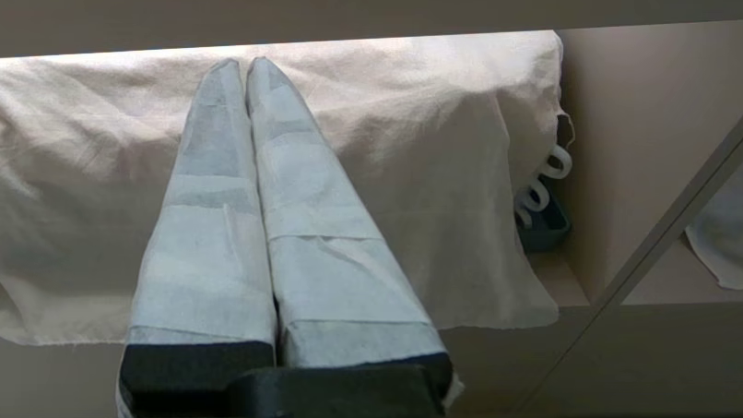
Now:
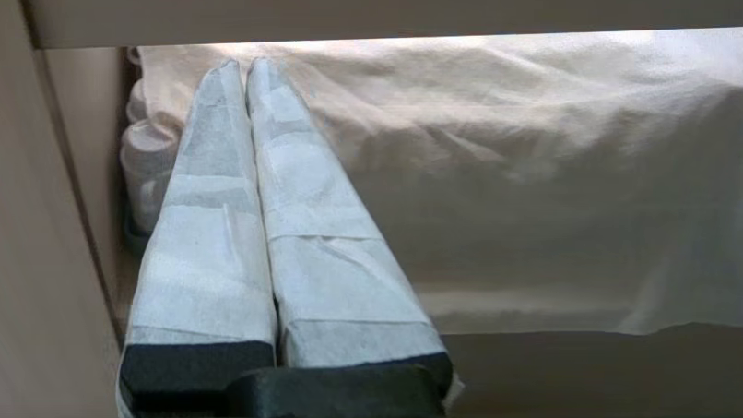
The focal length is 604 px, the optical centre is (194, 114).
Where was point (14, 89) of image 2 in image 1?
out of view
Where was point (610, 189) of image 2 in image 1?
[363, 196]
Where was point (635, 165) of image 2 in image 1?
[384, 172]
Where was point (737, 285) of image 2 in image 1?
[493, 288]
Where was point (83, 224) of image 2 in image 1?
out of view
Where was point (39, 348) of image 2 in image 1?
out of view
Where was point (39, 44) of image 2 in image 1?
out of view
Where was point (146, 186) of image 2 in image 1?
out of view
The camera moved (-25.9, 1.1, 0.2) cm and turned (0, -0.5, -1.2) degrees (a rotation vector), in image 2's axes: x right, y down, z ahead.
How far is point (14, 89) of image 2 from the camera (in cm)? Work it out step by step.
Same point in image 1: out of view, so can't triangulate
Estimated depth ≈ 42.9 cm
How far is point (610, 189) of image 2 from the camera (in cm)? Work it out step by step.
Same point in image 1: (363, 196)
Lens distortion: small
Without the rotation = (363, 196) rotated by (0, 0.5, 1.2) degrees = (367, 200)
Shift in x = 367 - 610 = -243 px
Pixels from centre = 367 - 194 = 173 px
Depth = (focal length × move right - pixels from centre × move ahead) / shift = (604 × (-25.9) - 173 × 0.2) / (-243) = (-15643.6 - 34.6) / (-243) = -15678.2 / (-243) = 64.5 cm
